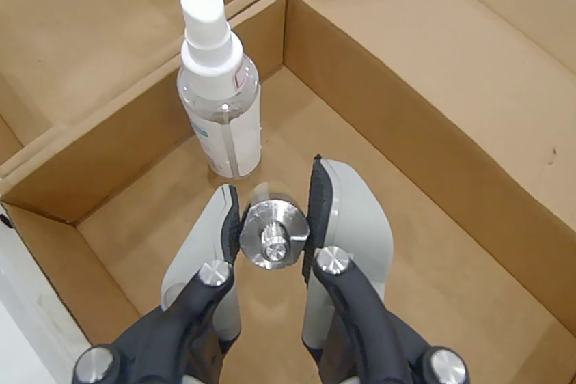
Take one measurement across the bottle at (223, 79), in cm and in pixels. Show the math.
Actual size ≈ 3.9 cm
Endpoints: (179, 98), (255, 66)
Size in the image = √((255 − 179)² + (98 − 66)²) = 82 px
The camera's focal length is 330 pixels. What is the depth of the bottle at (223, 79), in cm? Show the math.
Depth = focal length × actual size ÷ size in the image = 330 × 3.9 ÷ 82 = 15.7 cm
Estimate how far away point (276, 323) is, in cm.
21.1
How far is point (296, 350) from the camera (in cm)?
20.6
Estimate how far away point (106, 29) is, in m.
0.280
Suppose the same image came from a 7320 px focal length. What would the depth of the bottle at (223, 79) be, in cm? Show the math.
Depth = focal length × actual size ÷ size in the image = 7320 × 3.9 ÷ 82 = 348.1 cm
